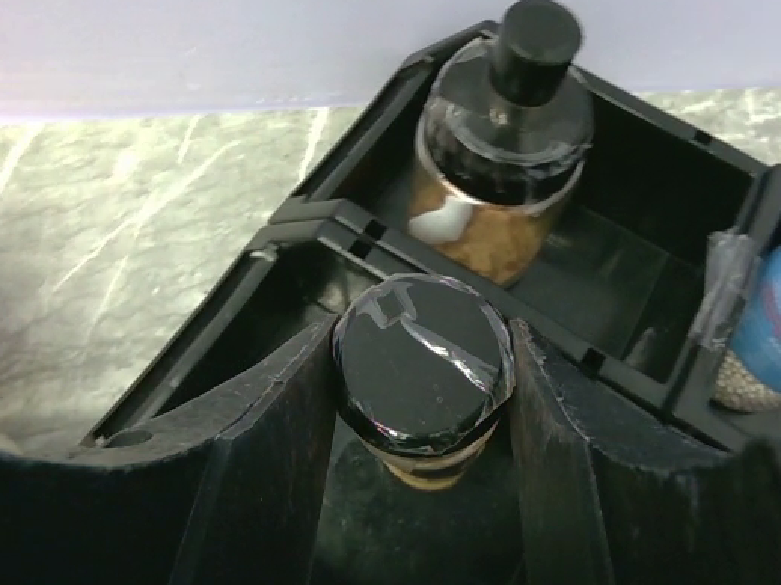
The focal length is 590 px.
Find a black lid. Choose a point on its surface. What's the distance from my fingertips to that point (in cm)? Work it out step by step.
Where the fingertips would meet: pixel (421, 334), depth ≈ 14.9 cm
Black lid: pixel (422, 350), depth ≈ 13.1 cm
Forward = object depth − fingertip depth = 13.1 − 14.9 = -1.8 cm
Right of the fingertips ≈ 0.1 cm
Down from the fingertips ≈ 0.1 cm
Straight-line distance = √(forward² + right² + down²) = √((-1.8)² + 0.1² + 0.1²) = 1.8 cm
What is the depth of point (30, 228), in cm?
28.4
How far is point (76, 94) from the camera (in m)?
0.30
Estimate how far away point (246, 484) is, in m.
0.08
